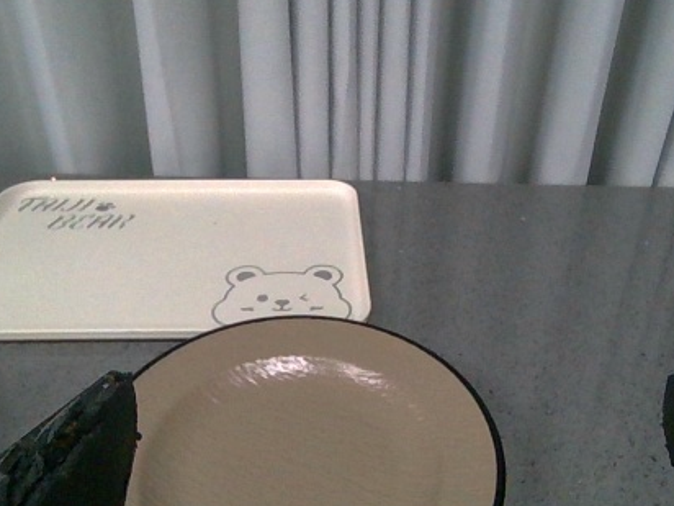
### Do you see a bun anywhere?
No

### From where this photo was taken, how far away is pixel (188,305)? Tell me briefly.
536 mm from the camera.

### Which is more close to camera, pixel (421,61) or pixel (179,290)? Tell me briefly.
Going with pixel (179,290).

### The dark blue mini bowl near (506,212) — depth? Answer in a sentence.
I'd need a view that shows the dark blue mini bowl, and this one doesn't.

